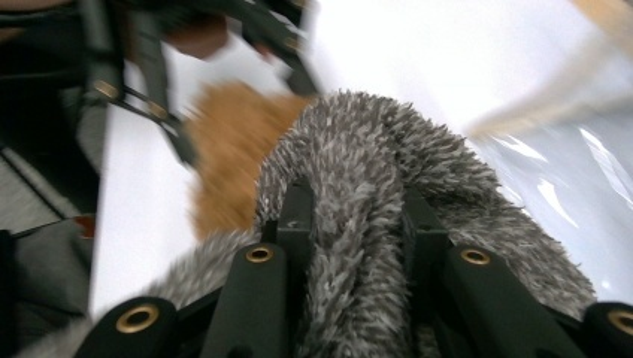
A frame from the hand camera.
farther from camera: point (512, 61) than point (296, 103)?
Yes.

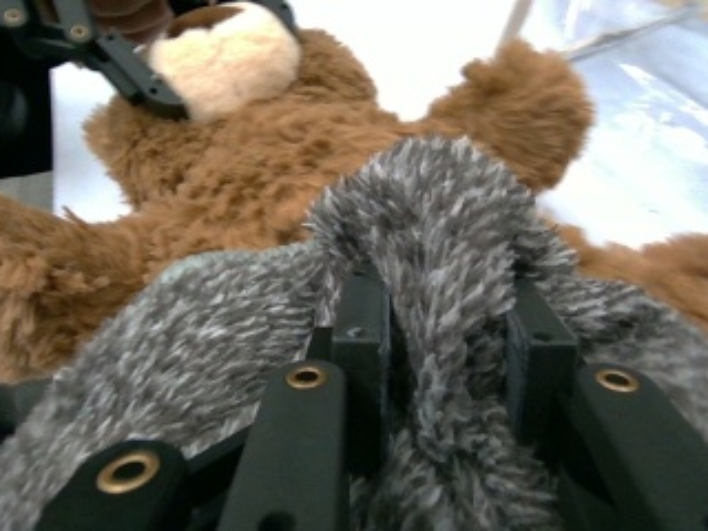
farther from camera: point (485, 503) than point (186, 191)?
No.

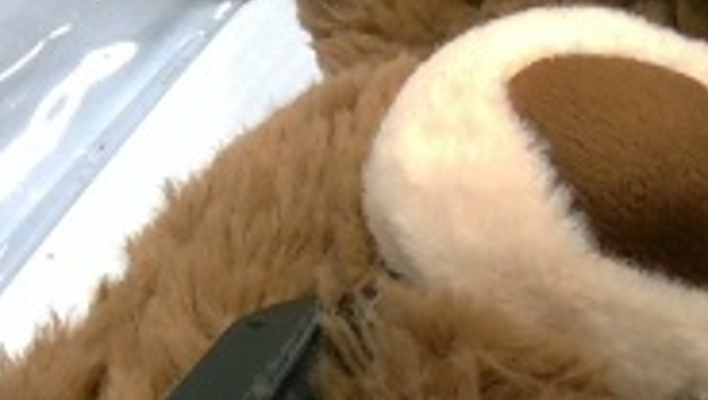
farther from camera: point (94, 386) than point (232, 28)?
No.

